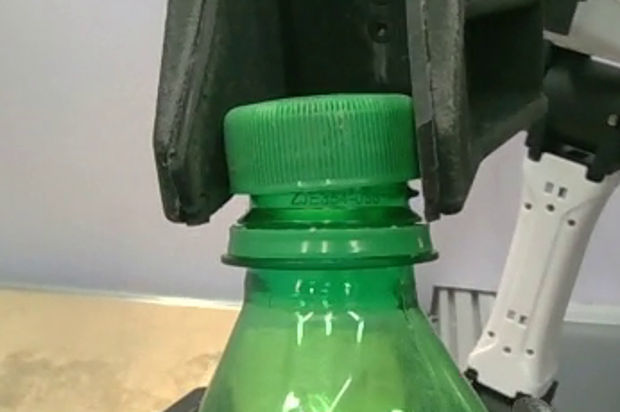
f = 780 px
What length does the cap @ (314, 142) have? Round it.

1 inch.

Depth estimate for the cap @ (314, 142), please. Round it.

4 inches.

